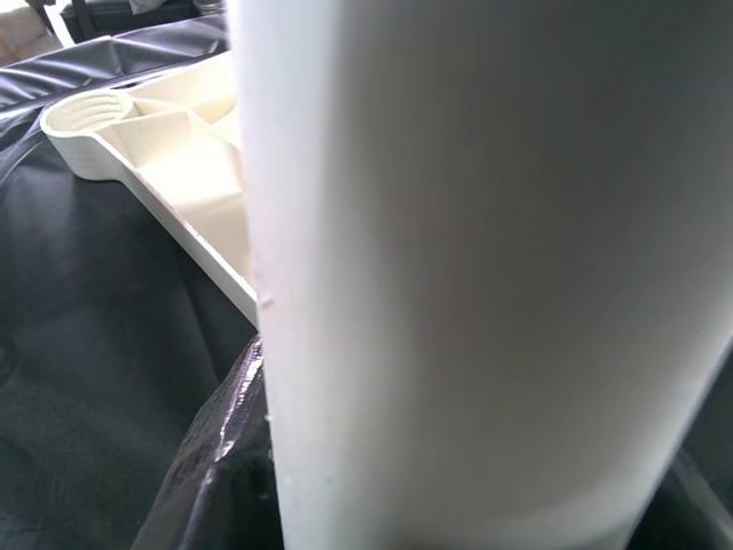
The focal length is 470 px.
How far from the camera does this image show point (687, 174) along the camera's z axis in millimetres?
45

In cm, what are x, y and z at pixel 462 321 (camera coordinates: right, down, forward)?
(1.0, 0.6, 5.0)

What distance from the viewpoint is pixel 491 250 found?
0.154 ft

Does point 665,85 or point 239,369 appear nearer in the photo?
point 665,85

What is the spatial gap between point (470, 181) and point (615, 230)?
0.016 metres

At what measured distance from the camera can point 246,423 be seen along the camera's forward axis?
0.062 m

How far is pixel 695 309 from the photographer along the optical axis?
0.169ft

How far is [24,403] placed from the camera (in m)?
0.215

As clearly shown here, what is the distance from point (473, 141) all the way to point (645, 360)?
34 millimetres

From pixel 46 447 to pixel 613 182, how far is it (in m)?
0.241

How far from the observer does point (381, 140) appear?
0.046m

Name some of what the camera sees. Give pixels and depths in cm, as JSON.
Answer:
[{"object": "leg", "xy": [458, 287], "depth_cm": 4.9}]

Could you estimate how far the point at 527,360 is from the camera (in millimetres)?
52

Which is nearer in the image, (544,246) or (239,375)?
(544,246)

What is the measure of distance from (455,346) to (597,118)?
0.027m

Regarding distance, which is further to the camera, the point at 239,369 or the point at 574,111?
the point at 239,369

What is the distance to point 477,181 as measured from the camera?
0.045 m

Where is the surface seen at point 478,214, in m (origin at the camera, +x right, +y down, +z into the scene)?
(0.011, -0.005, 0.046)
